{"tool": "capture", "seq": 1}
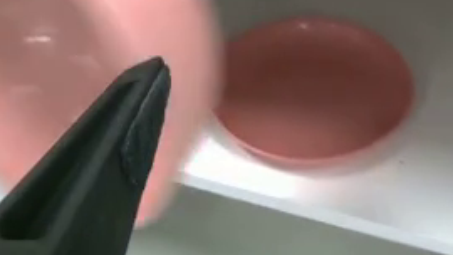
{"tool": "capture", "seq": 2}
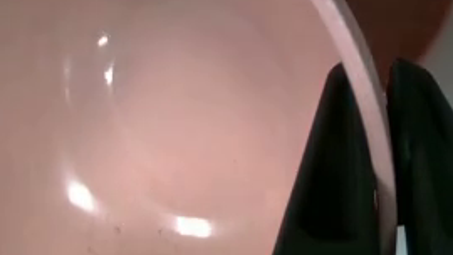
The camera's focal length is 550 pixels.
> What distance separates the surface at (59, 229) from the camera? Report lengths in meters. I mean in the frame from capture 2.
The distance between the lens and the surface at (59, 229) is 0.190 meters.
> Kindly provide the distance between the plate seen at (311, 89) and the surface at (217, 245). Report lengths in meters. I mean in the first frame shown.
The actual distance between the plate seen at (311, 89) and the surface at (217, 245) is close to 0.230 meters.
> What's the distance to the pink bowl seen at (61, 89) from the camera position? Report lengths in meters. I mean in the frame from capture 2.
The distance between the lens and the pink bowl seen at (61, 89) is 0.188 meters.
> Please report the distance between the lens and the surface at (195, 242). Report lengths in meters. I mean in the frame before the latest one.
In camera coordinates, the surface at (195, 242) has a depth of 0.610 meters.
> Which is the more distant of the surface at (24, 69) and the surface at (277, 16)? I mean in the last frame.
In terms of distance to the camera, between the surface at (24, 69) and the surface at (277, 16) the larger belongs to the surface at (24, 69).
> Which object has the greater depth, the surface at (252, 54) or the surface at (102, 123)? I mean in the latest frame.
Checking the surface at (252, 54) against the surface at (102, 123), the farther from the camera turns out to be the surface at (102, 123).
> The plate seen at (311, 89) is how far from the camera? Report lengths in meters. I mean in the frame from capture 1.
The camera sees the plate seen at (311, 89) at a depth of 0.455 meters.
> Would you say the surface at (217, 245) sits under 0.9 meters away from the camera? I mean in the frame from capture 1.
yep
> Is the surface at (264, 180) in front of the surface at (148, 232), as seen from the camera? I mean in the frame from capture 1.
yep
